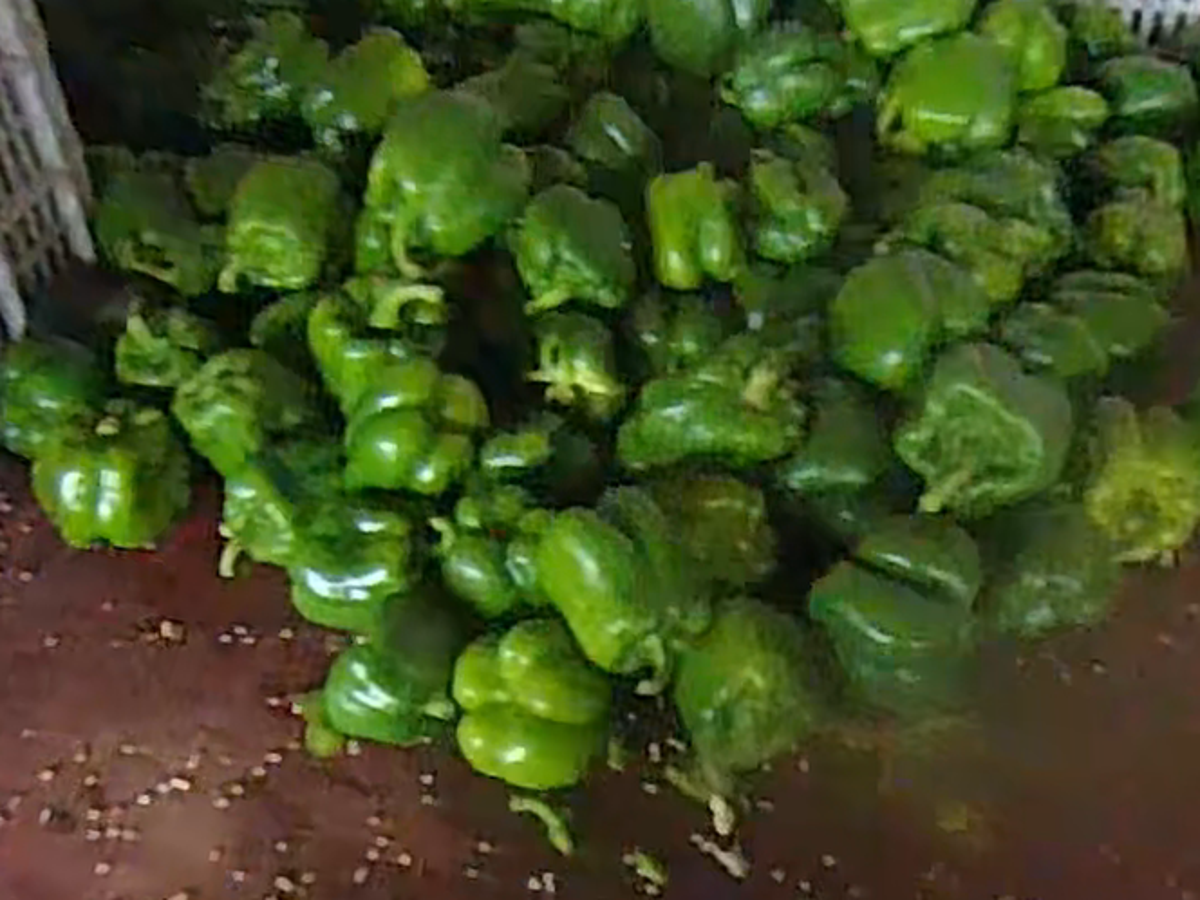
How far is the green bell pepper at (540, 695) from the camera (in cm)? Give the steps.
Edges: (531, 618), (530, 791)
Actual span ≈ 7.9 cm
Span in the image = √((531 − 530)² + (791 − 618)²) = 173 px
Focal length ≈ 1250 px
Depth = focal length × actual span / span in the image = 1250 × 7.9 / 173 = 57.1 cm
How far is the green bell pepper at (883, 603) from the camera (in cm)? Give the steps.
Edges: (897, 514), (897, 713)
Actual span ≈ 9.2 cm
Span in the image = 713 − 514 = 199 px
Depth = focal length × actual span / span in the image = 1250 × 9.2 / 199 = 57.8 cm
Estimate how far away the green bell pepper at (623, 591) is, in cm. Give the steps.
Edges: (559, 513), (671, 680)
Actual span ≈ 9.2 cm
Span in the image = √((671 − 559)² + (680 − 513)²) = 201 px
Depth = focal length × actual span / span in the image = 1250 × 9.2 / 201 = 57.2 cm
